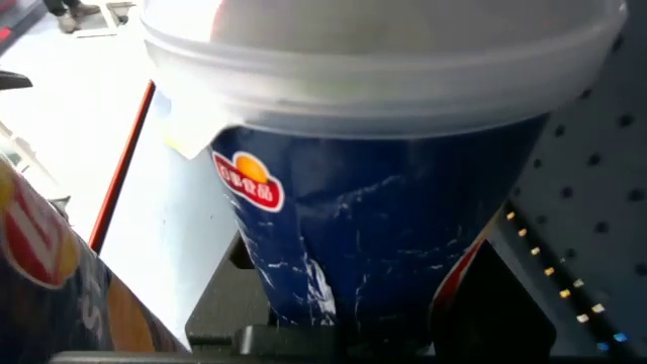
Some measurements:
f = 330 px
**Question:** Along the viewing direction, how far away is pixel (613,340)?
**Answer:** 7.0 inches

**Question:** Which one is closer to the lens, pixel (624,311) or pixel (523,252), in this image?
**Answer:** pixel (624,311)

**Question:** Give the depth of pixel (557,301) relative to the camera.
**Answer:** 7.9 inches

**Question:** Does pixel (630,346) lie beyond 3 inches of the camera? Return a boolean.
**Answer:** true

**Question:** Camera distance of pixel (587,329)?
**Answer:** 7.4 inches

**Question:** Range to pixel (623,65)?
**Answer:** 6.0 inches

